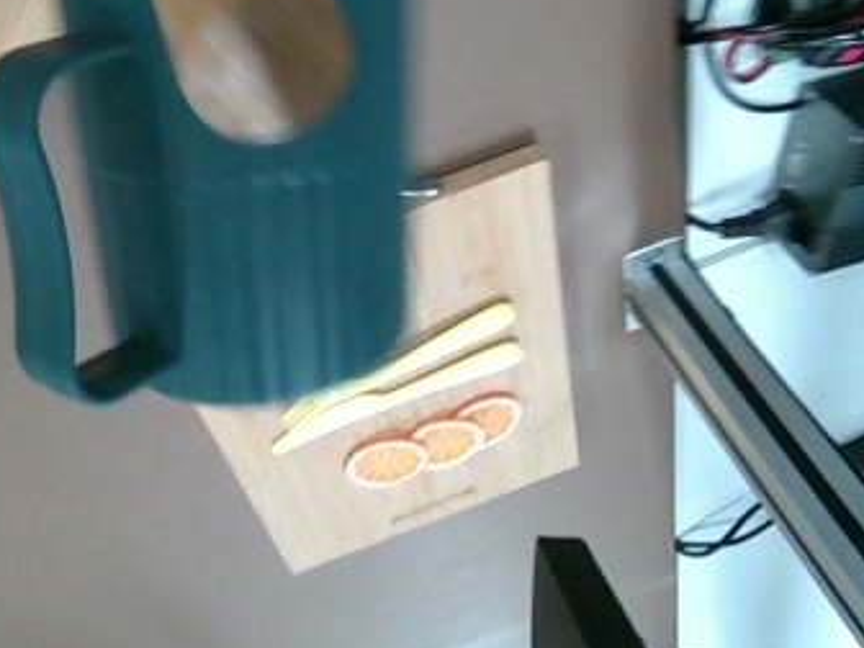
1. What is the up/down distance the TCP must travel in the tool frame to align with the cup at column 243, row 217?
A: 61 millimetres down B: 61 millimetres up
B
